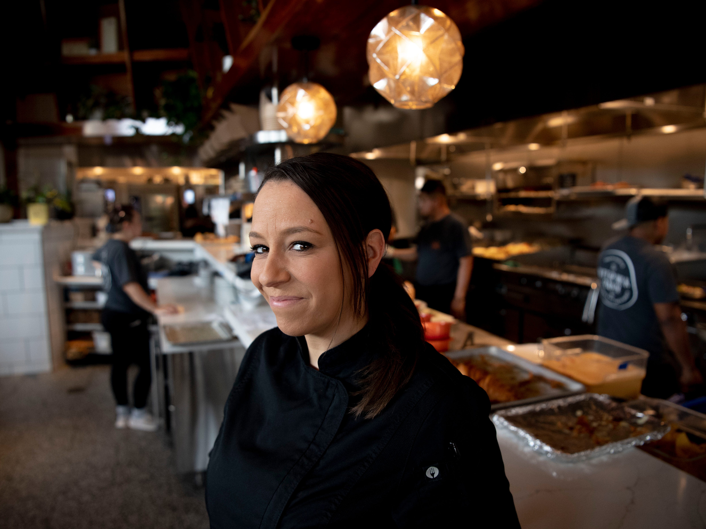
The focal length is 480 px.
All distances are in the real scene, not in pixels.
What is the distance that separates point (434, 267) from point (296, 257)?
12.4ft

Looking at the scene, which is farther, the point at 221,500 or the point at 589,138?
the point at 589,138

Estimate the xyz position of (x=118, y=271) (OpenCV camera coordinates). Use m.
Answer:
(-1.91, 0.05, 3.87)

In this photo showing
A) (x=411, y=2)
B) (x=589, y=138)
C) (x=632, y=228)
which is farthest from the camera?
(x=589, y=138)

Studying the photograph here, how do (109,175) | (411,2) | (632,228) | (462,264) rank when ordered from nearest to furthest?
(411,2) < (632,228) < (462,264) < (109,175)

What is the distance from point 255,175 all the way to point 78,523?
2.39 meters

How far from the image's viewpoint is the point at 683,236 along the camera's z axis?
15.8 ft

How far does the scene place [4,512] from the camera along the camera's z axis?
2924 mm

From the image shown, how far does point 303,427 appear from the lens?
1018mm

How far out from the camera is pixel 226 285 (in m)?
4.00

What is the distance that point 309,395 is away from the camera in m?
1.07

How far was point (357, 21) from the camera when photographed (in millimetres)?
2101

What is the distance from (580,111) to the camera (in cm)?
500

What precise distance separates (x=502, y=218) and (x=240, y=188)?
471 centimetres

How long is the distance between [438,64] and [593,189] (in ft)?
13.7

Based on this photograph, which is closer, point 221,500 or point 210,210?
point 221,500

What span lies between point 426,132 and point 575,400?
7.19ft

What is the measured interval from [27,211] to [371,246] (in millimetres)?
6673

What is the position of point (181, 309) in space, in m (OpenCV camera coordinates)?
(-1.41, 0.37, 3.94)

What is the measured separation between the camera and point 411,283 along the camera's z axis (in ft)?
19.6

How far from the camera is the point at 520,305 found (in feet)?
18.2

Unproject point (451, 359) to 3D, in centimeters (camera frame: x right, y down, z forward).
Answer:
(41, 39, 202)

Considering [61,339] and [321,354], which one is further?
[61,339]
